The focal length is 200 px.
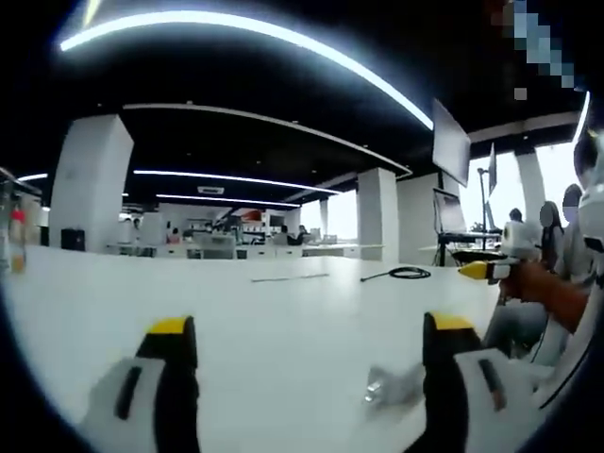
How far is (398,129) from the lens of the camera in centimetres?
314.8

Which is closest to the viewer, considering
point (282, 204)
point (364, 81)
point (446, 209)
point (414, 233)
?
point (446, 209)

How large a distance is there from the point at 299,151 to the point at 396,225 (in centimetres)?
304.6

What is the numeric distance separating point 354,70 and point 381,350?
2294 millimetres

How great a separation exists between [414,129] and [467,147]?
2.683m

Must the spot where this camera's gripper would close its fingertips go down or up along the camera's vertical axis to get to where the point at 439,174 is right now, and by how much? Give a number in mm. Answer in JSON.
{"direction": "up", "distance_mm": 355}

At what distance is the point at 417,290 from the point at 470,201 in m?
4.888

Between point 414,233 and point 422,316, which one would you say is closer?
point 422,316

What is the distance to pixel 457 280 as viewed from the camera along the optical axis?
1.509 ft

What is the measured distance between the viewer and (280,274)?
2.404 feet

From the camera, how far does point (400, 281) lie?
0.552 m

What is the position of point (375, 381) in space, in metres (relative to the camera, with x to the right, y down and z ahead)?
(0.065, 0.146, 0.135)

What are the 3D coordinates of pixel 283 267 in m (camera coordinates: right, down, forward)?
(-0.101, 0.191, 0.895)

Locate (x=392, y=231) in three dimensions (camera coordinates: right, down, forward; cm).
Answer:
(218.3, 14.8, 470.3)

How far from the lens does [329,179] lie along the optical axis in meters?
5.846

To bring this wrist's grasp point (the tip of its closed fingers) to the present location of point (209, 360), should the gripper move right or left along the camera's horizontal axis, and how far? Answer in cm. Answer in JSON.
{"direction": "left", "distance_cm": 10.4}

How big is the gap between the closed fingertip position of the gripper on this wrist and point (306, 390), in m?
0.096

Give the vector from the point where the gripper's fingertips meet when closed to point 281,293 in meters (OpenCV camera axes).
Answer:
(-0.056, 0.116, 0.341)

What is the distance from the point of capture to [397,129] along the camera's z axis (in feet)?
10.327

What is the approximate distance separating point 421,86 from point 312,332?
9.954 feet

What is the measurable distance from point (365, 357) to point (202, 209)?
22.739 ft

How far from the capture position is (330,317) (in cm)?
31.6

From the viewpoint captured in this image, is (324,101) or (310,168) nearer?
(324,101)

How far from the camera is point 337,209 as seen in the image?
6.504 m

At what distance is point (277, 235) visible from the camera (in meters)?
3.961

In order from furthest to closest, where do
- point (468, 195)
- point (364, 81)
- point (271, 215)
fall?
point (271, 215) → point (468, 195) → point (364, 81)

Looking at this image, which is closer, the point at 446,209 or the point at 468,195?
the point at 446,209
